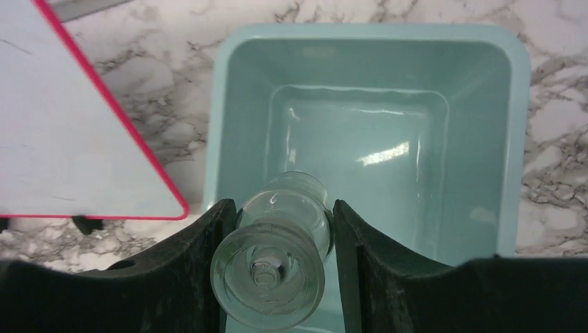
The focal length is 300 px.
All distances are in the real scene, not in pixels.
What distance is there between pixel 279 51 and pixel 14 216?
0.47 meters

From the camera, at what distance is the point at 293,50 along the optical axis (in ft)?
0.76

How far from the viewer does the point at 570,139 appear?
309mm

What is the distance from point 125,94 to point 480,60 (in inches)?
15.97

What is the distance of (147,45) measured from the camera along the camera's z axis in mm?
395

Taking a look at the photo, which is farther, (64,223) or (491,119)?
(64,223)

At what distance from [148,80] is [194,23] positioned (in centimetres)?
9.5

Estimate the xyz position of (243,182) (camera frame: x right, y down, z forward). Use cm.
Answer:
(-4.8, 1.3, 27.5)

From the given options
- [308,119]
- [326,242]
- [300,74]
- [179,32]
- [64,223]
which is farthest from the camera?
[64,223]

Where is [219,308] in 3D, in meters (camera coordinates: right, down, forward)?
(-0.026, 0.049, 0.104)

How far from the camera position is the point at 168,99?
1.278ft

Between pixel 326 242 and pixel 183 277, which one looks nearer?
pixel 183 277

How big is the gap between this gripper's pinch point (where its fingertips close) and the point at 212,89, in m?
0.12

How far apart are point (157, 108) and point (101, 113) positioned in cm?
15.7

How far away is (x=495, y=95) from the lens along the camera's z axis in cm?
20.4

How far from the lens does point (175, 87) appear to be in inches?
15.26

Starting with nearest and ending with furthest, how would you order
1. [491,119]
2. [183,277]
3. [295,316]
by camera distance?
[183,277]
[295,316]
[491,119]

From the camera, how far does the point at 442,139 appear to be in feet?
0.97

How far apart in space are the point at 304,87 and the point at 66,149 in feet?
0.78

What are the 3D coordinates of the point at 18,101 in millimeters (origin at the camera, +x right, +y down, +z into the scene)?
(-227, -55, 244)

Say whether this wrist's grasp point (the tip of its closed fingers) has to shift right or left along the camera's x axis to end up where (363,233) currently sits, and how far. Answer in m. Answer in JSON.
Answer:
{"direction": "right", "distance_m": 0.027}

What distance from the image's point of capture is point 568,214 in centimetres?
31.0

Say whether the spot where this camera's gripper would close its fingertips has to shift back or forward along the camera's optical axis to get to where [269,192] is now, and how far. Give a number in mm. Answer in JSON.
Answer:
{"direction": "back", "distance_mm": 20}

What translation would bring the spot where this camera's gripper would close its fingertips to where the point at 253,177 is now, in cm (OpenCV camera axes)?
(-3.7, -1.0, 15.1)

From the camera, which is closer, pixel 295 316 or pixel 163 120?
pixel 295 316

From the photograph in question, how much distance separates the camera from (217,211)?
12.3cm

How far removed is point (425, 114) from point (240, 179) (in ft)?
0.68
